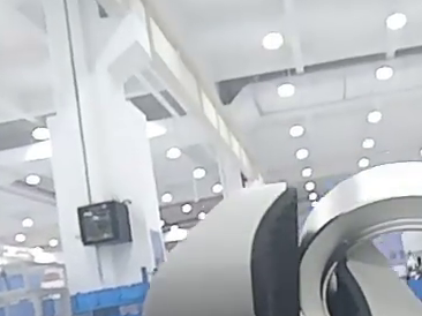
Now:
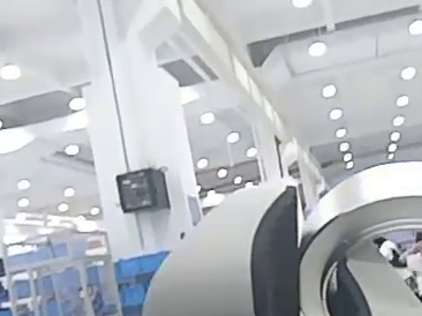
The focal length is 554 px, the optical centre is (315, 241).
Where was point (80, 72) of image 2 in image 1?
[45, 101]
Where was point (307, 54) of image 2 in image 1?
[275, 95]
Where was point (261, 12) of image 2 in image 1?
[231, 51]
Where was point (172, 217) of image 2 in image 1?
[133, 251]
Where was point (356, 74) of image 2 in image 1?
[324, 115]
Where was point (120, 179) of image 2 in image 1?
[81, 211]
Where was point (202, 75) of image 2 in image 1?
[170, 110]
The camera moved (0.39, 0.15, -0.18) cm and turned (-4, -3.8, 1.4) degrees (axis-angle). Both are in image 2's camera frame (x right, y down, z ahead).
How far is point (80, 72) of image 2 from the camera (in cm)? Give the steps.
Same point in image 1: (45, 101)
Lens distortion: too large to triangulate
Depth ≈ 805.6 cm
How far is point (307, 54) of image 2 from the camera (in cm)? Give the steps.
Same point in image 1: (275, 95)
Lens distortion: small
Without the rotation = (275, 95) rotated by (4, 3.8, -1.4) degrees = (307, 54)
Disparity in x = 307 - 307 = 0 px, too small to triangulate
Depth ≈ 919.5 cm
